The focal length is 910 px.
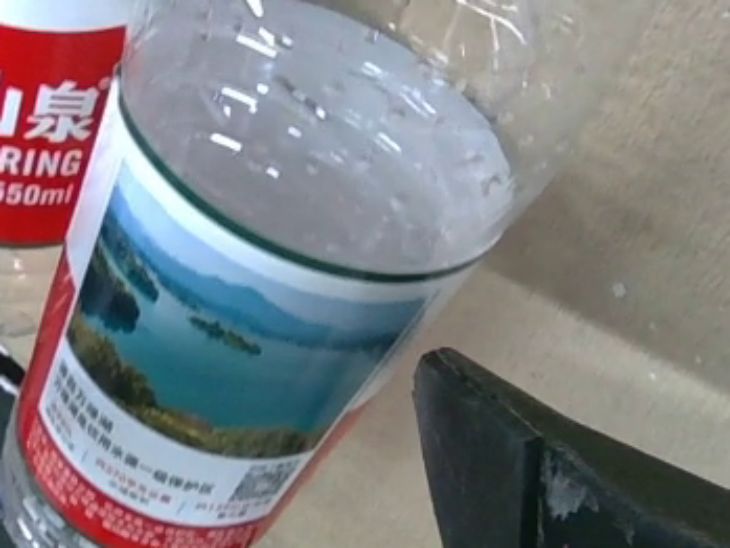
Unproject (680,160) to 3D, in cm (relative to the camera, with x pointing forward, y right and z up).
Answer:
(14.7, 4.6, 1.7)

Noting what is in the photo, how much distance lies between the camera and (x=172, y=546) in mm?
168

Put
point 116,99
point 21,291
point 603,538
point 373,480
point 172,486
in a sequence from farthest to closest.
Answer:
point 373,480 > point 21,291 > point 172,486 > point 116,99 > point 603,538

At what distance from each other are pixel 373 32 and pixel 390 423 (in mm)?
109

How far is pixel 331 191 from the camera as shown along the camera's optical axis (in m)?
0.11

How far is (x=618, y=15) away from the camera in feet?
0.47

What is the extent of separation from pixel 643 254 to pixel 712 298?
12 millimetres

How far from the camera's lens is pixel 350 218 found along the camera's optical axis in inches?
4.47

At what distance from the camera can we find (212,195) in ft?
0.37

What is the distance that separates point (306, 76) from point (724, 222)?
0.240ft

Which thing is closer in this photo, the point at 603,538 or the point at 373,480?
the point at 603,538

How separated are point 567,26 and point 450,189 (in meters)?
0.05

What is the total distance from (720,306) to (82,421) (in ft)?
0.35

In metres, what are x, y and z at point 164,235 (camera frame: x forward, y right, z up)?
(0.120, -0.027, 0.005)

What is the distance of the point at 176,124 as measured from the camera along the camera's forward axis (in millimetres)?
113

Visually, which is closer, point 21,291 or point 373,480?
point 21,291

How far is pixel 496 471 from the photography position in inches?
4.59

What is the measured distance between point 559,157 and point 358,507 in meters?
0.10

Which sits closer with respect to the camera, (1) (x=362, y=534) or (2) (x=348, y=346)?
(2) (x=348, y=346)

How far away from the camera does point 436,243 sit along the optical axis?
120mm

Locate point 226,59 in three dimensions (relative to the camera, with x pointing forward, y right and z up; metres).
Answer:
(0.110, -0.017, 0.026)

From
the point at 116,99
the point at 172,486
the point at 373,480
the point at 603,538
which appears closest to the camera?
the point at 603,538

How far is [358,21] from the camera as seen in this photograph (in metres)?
0.11
